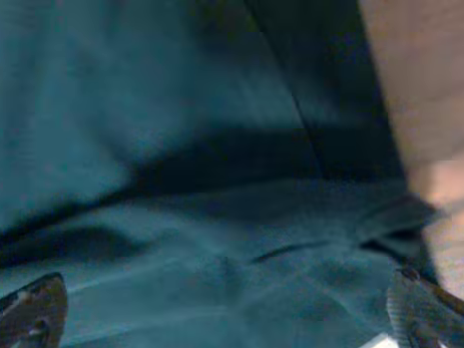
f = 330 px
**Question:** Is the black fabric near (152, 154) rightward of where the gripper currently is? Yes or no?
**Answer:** no

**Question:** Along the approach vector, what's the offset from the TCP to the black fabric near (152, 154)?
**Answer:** 7.7 cm

